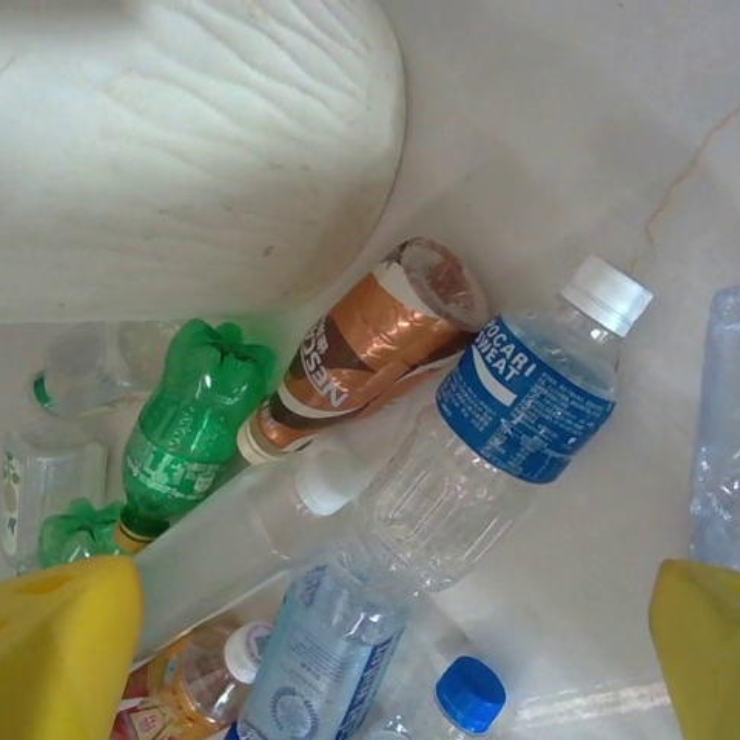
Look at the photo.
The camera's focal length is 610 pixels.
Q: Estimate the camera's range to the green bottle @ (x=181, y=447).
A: Approx. 34.4 cm.
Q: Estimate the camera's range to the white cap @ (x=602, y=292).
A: Approx. 23.1 cm.
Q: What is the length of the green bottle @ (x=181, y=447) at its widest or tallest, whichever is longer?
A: Approx. 16.0 cm.
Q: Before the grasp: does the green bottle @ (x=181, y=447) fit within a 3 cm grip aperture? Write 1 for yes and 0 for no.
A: 0
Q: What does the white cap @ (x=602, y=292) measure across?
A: Approx. 2.0 cm.
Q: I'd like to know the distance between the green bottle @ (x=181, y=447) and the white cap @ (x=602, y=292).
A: Approx. 24.1 cm.
